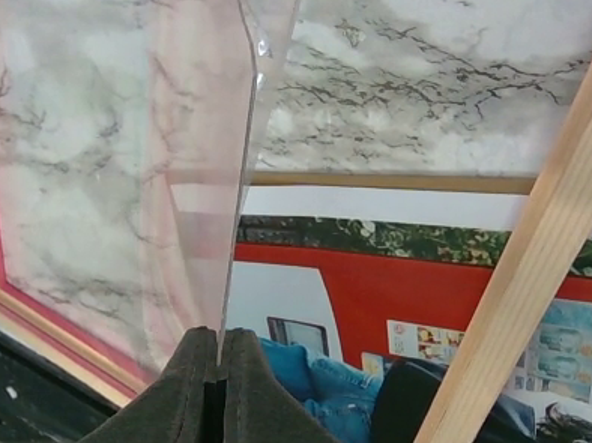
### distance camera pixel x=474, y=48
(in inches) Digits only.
7.9

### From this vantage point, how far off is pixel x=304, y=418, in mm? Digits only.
86

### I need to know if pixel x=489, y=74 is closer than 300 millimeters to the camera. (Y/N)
Y.

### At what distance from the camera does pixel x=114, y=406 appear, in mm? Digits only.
406

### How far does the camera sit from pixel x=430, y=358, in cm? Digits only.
25.1

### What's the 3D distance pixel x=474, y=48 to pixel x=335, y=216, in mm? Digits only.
82

